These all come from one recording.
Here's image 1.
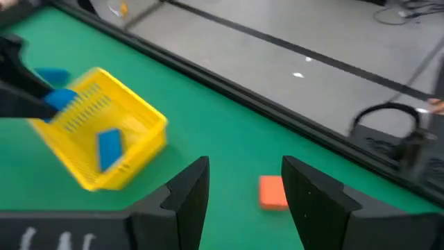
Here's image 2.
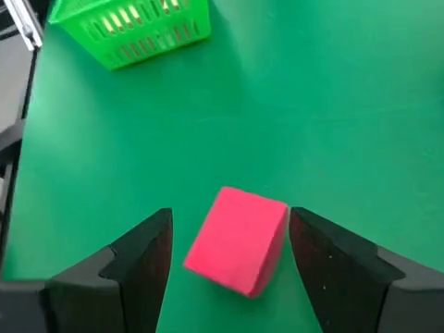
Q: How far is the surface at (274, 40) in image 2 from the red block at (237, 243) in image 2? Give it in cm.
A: 16
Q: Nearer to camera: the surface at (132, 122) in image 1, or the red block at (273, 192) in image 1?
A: red block at (273, 192) in image 1
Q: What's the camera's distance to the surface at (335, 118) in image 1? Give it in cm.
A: 126
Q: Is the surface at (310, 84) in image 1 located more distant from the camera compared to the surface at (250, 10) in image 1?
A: nope
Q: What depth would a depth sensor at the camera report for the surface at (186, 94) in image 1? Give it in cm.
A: 37
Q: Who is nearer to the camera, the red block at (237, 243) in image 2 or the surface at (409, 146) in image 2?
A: red block at (237, 243) in image 2
